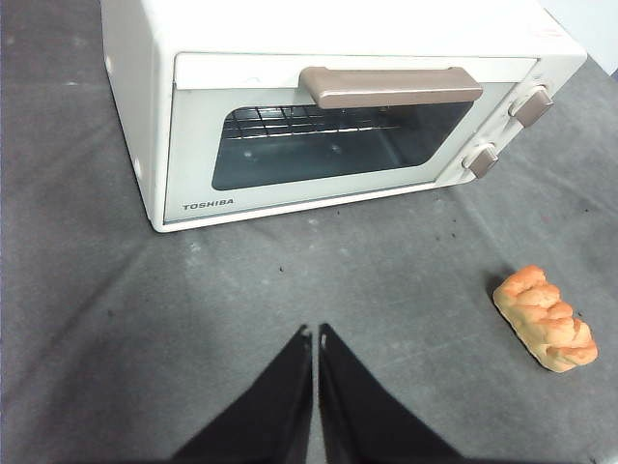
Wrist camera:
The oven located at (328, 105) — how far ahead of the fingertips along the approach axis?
About 15.7 cm, forward only.

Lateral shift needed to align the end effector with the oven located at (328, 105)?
For the oven located at (328, 105): 0.8 cm right.

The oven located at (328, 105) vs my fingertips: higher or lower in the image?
In the image, the oven located at (328, 105) appears higher than the fingertips.

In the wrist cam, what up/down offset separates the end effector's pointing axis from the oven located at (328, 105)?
Jog 5.1 cm up.

